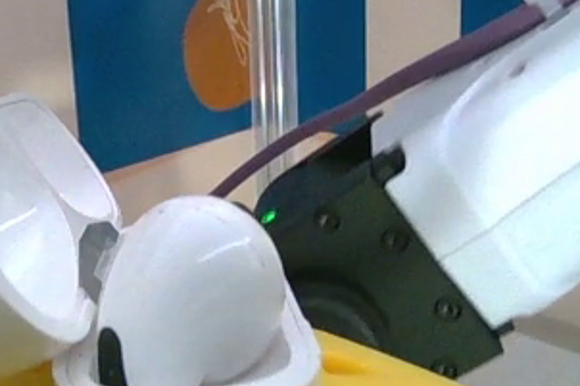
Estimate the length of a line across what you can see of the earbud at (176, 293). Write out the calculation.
Real size: about 1.6 cm
Edge pixels: (102, 293), (285, 293)
Size in the image = 285 - 102 = 183 px
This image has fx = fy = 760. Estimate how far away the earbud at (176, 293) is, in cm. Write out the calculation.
Distance from the camera = focal length * real size / size in the image = 760 * 1.6 / 183 = 6.6 cm
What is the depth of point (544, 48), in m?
0.17
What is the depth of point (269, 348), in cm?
6.5
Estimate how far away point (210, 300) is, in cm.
6.6
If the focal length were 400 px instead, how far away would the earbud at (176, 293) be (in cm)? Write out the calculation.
Distance from the camera = focal length * real size / size in the image = 400 * 1.6 / 183 = 3.5 cm
